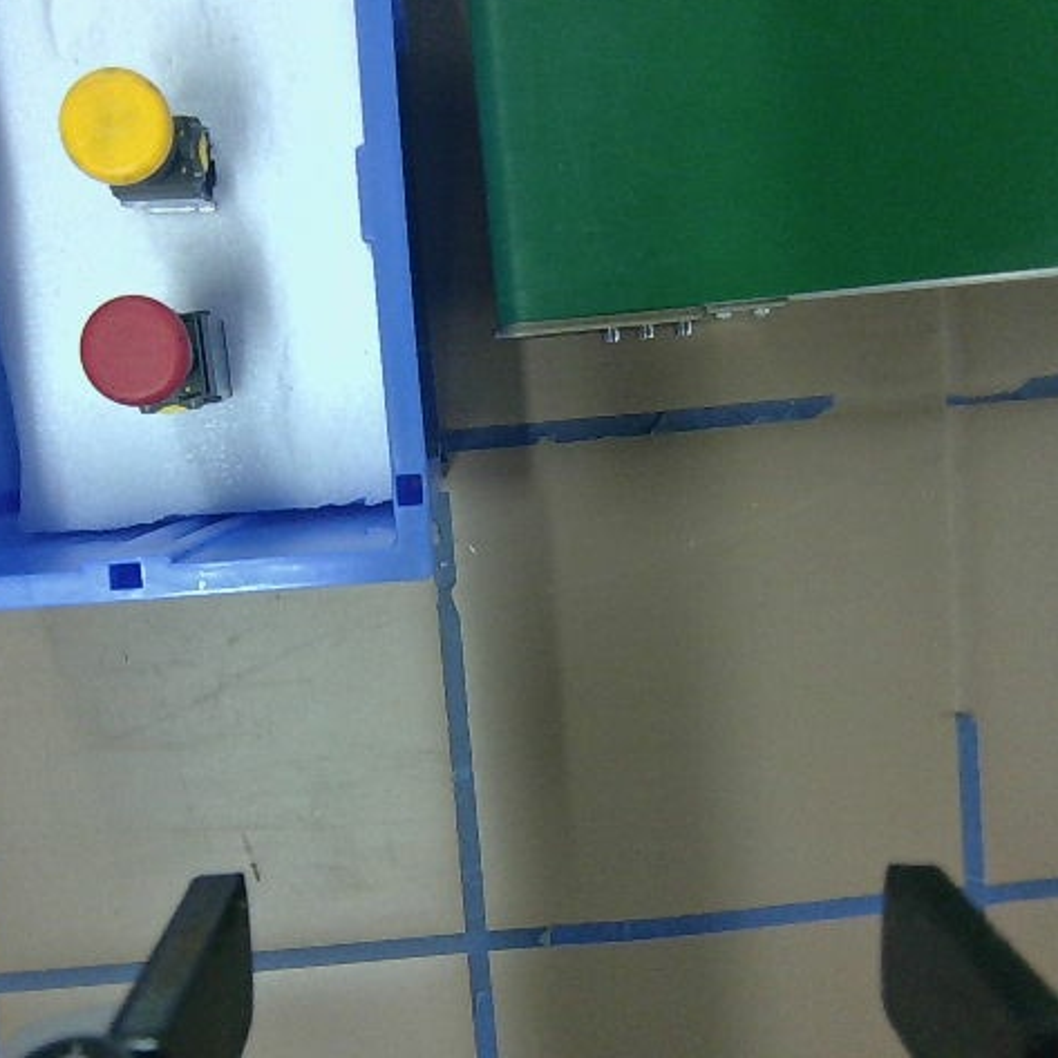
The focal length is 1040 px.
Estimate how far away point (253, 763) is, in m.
0.492
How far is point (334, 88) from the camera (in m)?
0.430
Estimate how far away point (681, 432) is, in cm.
47.9
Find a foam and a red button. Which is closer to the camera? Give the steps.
Foam: at (256, 61), depth ≈ 42.9 cm
Red button: at (137, 354), depth ≈ 36.2 cm
Depths: 36.2 < 42.9
Closer: red button
